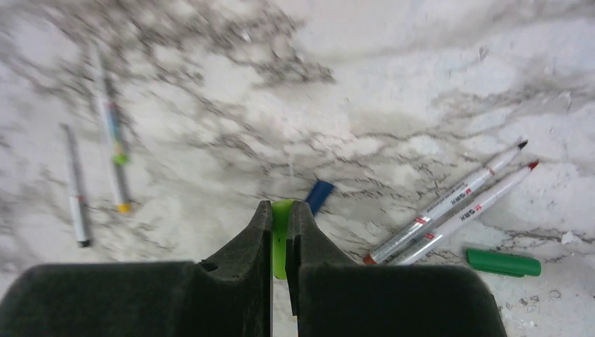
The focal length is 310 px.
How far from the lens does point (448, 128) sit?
214 mm

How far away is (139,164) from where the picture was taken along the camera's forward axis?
0.978ft

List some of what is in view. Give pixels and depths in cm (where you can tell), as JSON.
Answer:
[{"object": "dark green cap", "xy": [503, 262], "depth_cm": 19.5}, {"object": "blue cap", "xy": [321, 195], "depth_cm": 23.6}, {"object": "light green cap", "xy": [281, 234]}]

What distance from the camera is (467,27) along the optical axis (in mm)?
210

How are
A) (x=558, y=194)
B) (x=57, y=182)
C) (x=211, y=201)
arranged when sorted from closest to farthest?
1. (x=558, y=194)
2. (x=211, y=201)
3. (x=57, y=182)

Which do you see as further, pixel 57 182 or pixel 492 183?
pixel 57 182

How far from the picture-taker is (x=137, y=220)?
298mm

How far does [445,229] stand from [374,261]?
0.054 m

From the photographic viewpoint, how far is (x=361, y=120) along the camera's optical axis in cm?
23.2

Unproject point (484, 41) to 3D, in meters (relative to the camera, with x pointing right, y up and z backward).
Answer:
(0.127, 0.089, -0.207)

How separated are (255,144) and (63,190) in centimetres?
23.7

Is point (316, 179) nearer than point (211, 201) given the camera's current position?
Yes

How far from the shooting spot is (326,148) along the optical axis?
0.241 m

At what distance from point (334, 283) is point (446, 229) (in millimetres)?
200

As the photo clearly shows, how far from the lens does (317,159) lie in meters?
0.243

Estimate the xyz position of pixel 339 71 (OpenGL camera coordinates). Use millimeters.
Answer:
(31, 77, -238)

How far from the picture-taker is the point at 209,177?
0.273m

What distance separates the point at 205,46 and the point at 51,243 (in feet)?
0.914
